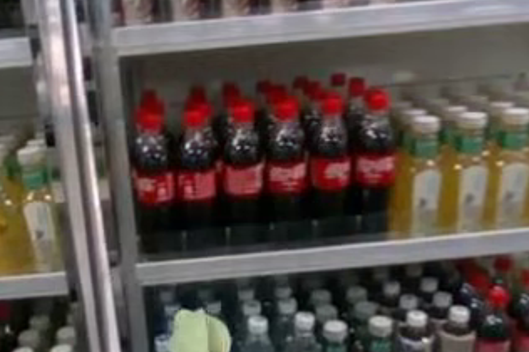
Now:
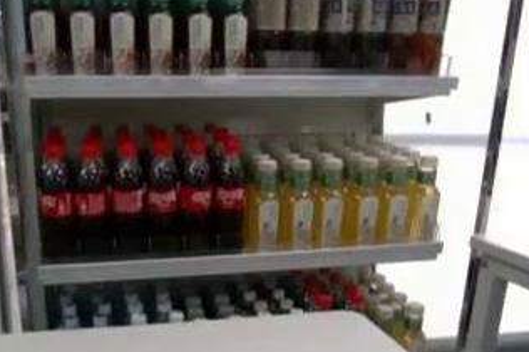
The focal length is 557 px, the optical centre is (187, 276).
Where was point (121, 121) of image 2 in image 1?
[229, 78]
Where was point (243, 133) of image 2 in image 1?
[377, 83]
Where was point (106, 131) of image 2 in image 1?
[210, 92]
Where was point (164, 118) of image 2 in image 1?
[279, 71]
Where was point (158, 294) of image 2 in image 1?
[277, 288]
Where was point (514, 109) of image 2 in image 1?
out of view
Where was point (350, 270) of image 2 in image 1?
[521, 251]
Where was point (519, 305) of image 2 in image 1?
out of view
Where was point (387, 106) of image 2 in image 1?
out of view
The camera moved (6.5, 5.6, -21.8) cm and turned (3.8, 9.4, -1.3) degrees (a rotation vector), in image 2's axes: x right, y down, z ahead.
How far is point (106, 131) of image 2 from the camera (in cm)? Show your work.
Match in image 1: (210, 92)
Lens distortion: small
Corrected for the turn = (210, 92) rotated by (-3.8, -9.4, 1.3) degrees = (122, 131)
Disparity in x = 122 - 106 = 16 px
Pixels from centre = 122 - 187 = -65 px
Depth = (focal length * move right - pixels from centre * move ahead) / disparity = (557 * 6.5 - (-65) * (-21.8)) / 16 = (3620.5 - 1417) / 16 = 2203.5 / 16 = 137.7 cm
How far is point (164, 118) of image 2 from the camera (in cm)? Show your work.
Match in image 1: (279, 71)
Lens distortion: small
Corrected for the turn = (279, 71) rotated by (-3.8, -9.4, 1.3) degrees = (190, 116)
Disparity in x = 190 - 164 = 26 px
Pixels from centre = 190 - 187 = 3 px
Depth = (focal length * move right - pixels from centre * move ahead) / disparity = (557 * 6.5 - 3 * (-21.8)) / 26 = (3620.5 - (-65.4)) / 26 = 3685.9 / 26 = 141.8 cm
